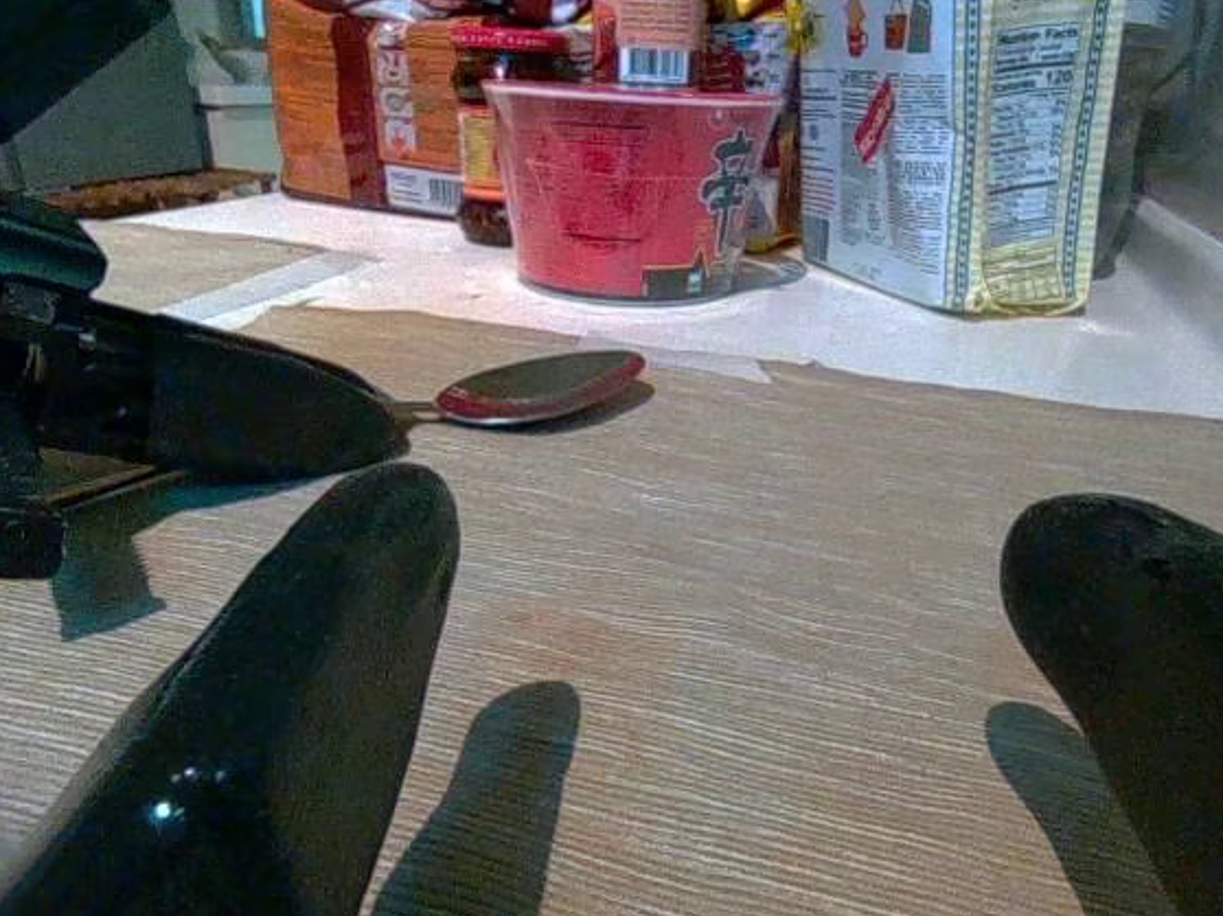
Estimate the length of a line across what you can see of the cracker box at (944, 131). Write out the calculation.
Physical size ≈ 14.2 cm
Opposite edges: (803, 131), (1110, 131)
Size in pixels = 1110 − 803 = 307 px
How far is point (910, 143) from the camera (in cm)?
36.8
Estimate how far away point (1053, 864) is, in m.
0.113
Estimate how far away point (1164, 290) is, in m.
0.407
